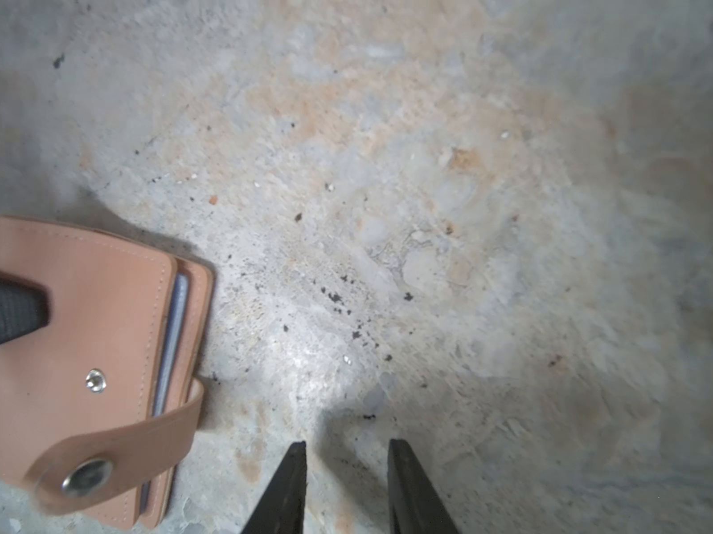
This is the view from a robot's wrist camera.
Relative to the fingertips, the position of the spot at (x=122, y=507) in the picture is lower.
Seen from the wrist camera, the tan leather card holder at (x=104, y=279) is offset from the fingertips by 89 millimeters to the left.
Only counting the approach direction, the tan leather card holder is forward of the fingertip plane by 35 millimeters.
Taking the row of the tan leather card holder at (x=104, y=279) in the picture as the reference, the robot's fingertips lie below it.
